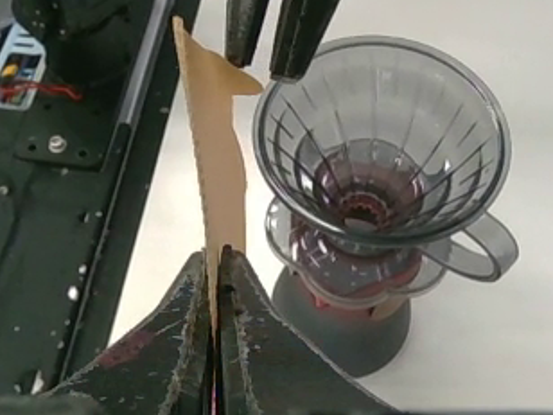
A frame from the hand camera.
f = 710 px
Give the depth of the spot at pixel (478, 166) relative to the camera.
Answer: 29.9 centimetres
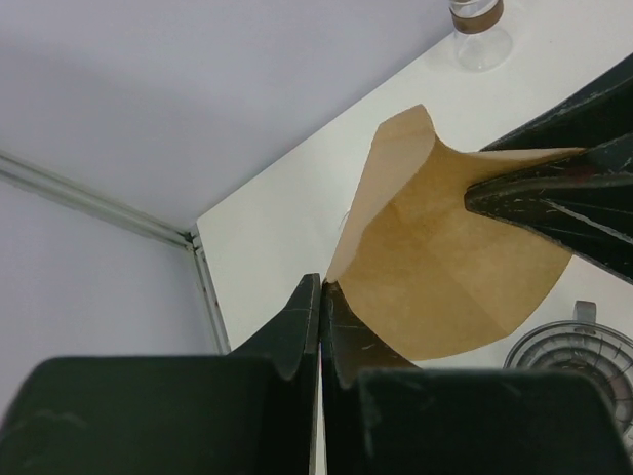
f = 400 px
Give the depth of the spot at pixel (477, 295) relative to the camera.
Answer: 17.6 centimetres
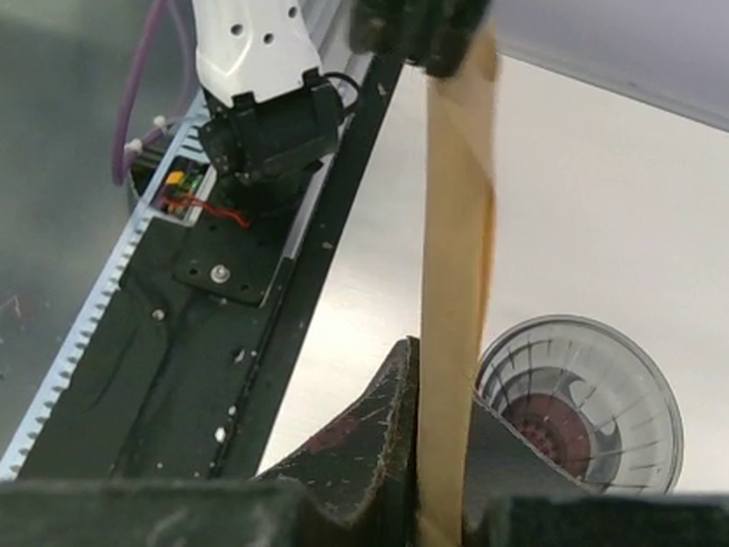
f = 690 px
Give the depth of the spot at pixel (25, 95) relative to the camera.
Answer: 59.1 centimetres
